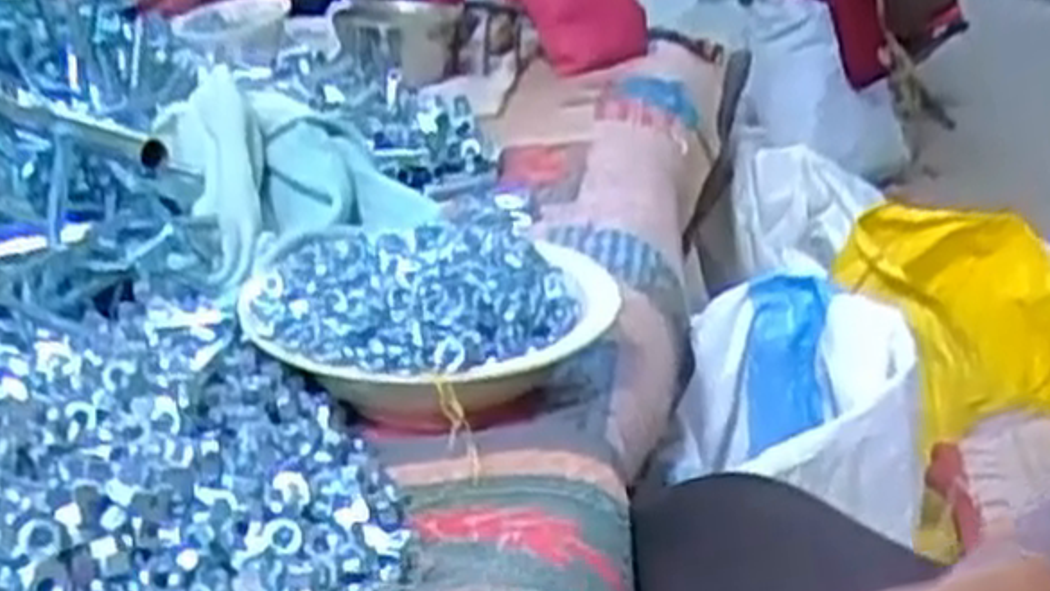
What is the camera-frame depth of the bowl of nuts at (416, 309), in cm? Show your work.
Edges: (239, 299), (590, 297)
Physical size across the line of sight ≈ 16.5 cm
Apparent size = √((590 − 239)² + (299 − 297)²) = 351 px
Focal length ≈ 1370 px
Distance from the camera = focal length × physical size ÷ apparent size = 1370 × 16.5 ÷ 351 = 64.4 cm
